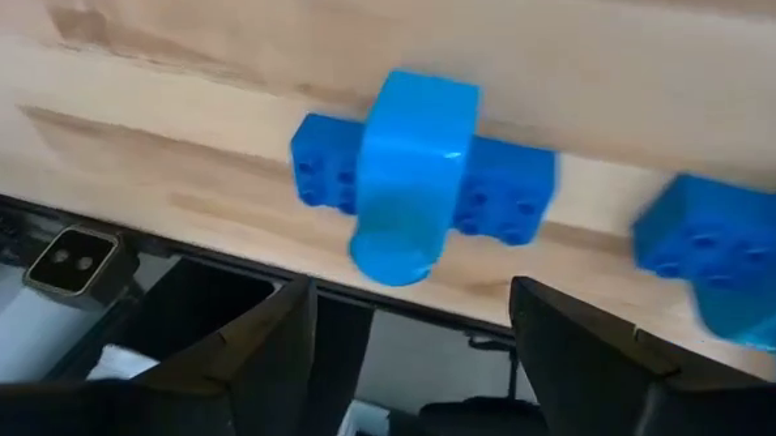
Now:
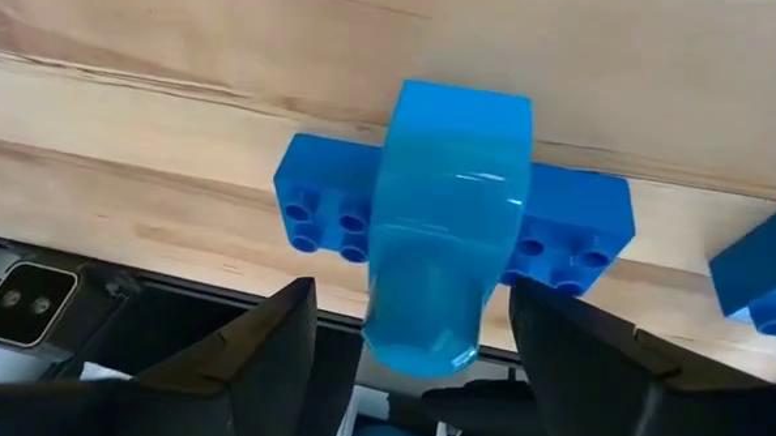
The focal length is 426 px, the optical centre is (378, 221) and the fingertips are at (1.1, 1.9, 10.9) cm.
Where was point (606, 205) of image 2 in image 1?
[537, 170]
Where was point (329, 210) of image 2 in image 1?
[331, 172]
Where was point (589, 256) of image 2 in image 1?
[522, 206]
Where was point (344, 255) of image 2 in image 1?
[340, 208]
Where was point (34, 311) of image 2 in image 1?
[79, 267]
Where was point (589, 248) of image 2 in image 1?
[522, 200]
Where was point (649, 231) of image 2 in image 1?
[580, 198]
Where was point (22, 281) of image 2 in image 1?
[70, 243]
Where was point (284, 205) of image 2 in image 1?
[297, 163]
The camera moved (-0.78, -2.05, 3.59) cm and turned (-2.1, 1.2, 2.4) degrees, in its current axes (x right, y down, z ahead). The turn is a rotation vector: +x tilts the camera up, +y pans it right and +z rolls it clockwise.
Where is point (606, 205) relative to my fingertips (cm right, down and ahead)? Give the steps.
Same point in image 1: (537, 170)
Lens distortion: small
Corrected for the turn = (537, 170) rotated by (2.1, -1.2, -2.4) degrees = (525, 148)
Disparity in x = 525 - 606 = -81 px
Pixels from centre = 525 - 378 = 147 px
Depth = (focal length · move right - pixels from centre · move ahead) / disparity = (426 · (-0.78) - 147 · 3.59) / (-81) = (-332.28 - 527.73) / (-81) = -860.01 / (-81) = 10.6 cm
Right of the camera = (x - centre x) · depth / focal length = (606 - 378) · 10.6 / 426 = 5.7 cm
Down from the camera = (y - centre y) · depth / focal length = (205 - 221) · 10.6 / 426 = -0.4 cm
From the fingertips = (right, down, depth) - fingertips = (5.7, -0.4, 10.6) - (1.1, 1.9, 10.9) = (4.6, -2.3, -0.3) cm
Between the fingers? no
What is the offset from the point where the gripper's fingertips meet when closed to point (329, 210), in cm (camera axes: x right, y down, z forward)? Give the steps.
Same point in image 1: (331, 172)
Lens distortion: small
Corrected for the turn = (331, 172) rotated by (2.1, -1.2, -2.4) degrees = (319, 158)
Disparity in y = 158 - 210 = -52 px
Pixels from centre = 158 - 221 = -63 px
Depth = (focal length · move down - pixels from centre · move ahead) / disparity = (426 · (-2.05) - (-63) · 3.59) / (-52) = (-873.3 - (-226.17)) / (-52) = -647.13 / (-52) = 12.4 cm
Right of the camera = (x - centre x) · depth / focal length = (329 - 378) · 12.4 / 426 = -1.4 cm
Down from the camera = (y - centre y) · depth / focal length = (210 - 221) · 12.4 / 426 = -0.3 cm
From the fingertips = (right, down, depth) - fingertips = (-1.4, -0.3, 12.4) - (1.1, 1.9, 10.9) = (-2.5, -2.2, 1.5) cm
Between the fingers? no
